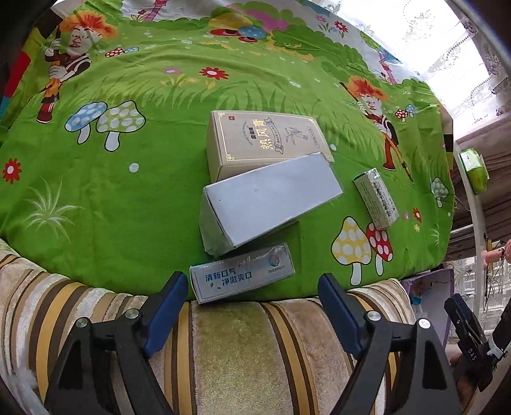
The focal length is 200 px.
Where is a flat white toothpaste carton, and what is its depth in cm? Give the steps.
Location: (242, 277)
Edges: (237, 256), (246, 291)
Apparent span = √((246 - 237)² + (291 - 256)²) = 36 px
Real span ≈ 2.4 cm
Distance = focal length × real span / apparent span = 200 × 2.4 / 36 = 13.3 cm
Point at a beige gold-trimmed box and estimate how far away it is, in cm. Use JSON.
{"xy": [265, 141], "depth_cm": 13.4}
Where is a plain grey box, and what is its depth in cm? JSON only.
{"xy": [268, 204], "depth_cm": 10.4}
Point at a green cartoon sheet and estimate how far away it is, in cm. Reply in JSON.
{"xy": [127, 198], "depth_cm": 14.2}
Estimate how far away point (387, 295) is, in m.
0.159
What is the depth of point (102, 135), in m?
0.143
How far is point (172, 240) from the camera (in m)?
0.147
